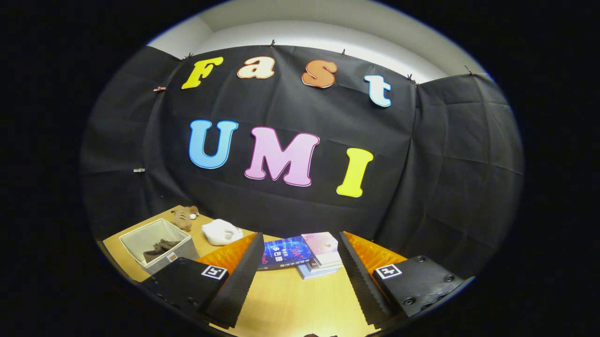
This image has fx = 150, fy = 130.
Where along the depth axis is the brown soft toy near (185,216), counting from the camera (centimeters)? Somewhere near 62.6 cm.
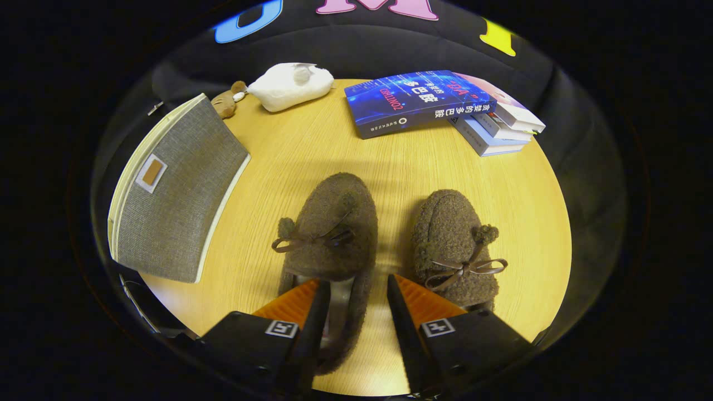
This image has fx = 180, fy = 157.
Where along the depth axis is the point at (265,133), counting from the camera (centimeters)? Somewhere near 30.9 cm.
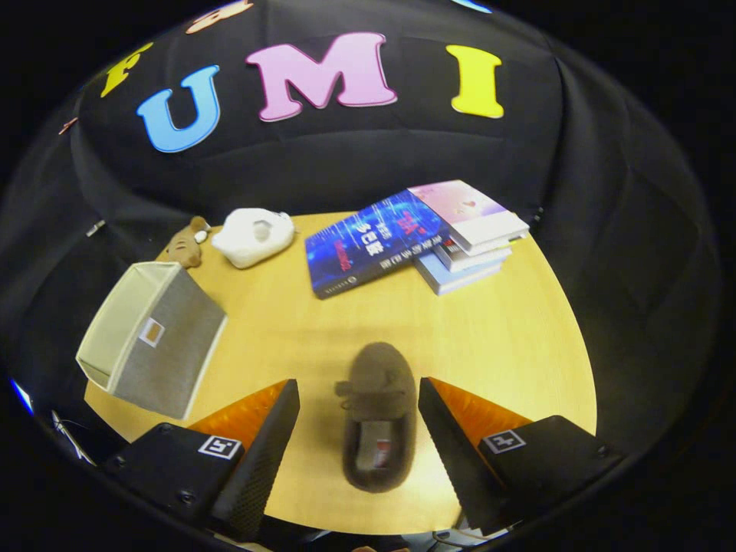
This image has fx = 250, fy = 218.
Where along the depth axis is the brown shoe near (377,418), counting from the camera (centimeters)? Somewhere near 23.5 cm.
